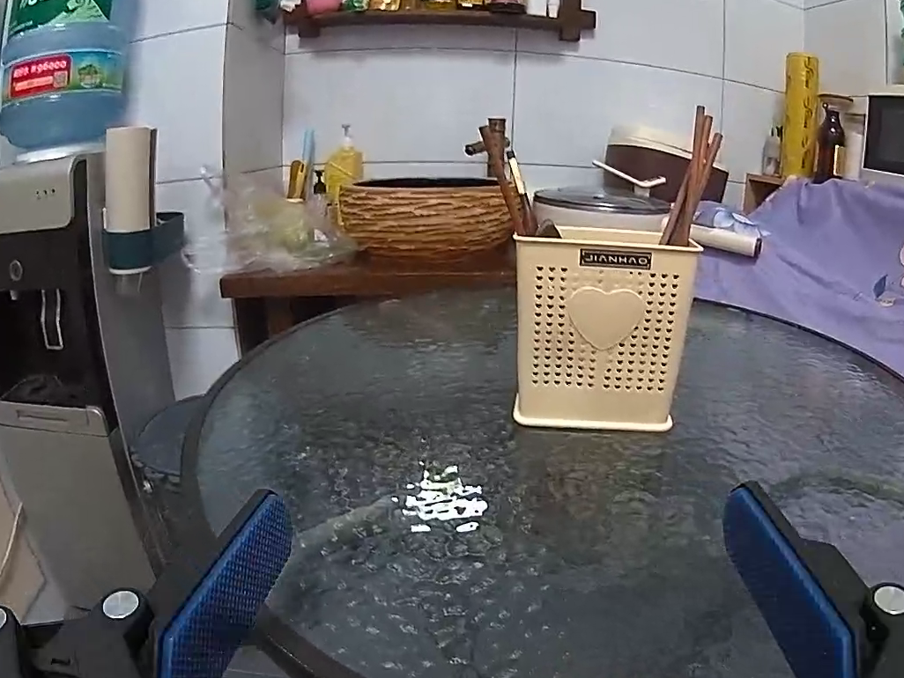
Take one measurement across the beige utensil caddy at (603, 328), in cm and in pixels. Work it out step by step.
Actual size ≈ 13.1 cm
Edge pixels: (518, 325), (686, 332)
Size in the image = √((686 - 518)² + (332 - 325)²) = 168 px
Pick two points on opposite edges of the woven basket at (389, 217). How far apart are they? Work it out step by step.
Actual size ≈ 14.4 cm
Edge pixels: (425, 179), (425, 257)
Size in the image = 257 - 179 = 78 px
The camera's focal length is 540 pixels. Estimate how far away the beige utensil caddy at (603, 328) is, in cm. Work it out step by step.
Distance = focal length × actual size / size in the image = 540 × 13.1 / 168 = 42.1 cm
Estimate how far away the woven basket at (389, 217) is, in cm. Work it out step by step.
Distance = focal length × actual size / size in the image = 540 × 14.4 / 78 = 99.7 cm
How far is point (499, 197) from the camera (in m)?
0.987
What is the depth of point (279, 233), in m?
0.936
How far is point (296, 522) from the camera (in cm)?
31.4
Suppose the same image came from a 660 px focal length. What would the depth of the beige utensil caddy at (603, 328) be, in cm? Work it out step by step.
Distance = focal length × actual size / size in the image = 660 × 13.1 / 168 = 51.5 cm
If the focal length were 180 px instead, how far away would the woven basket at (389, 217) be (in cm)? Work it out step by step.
Distance = focal length × actual size / size in the image = 180 × 14.4 / 78 = 33.2 cm
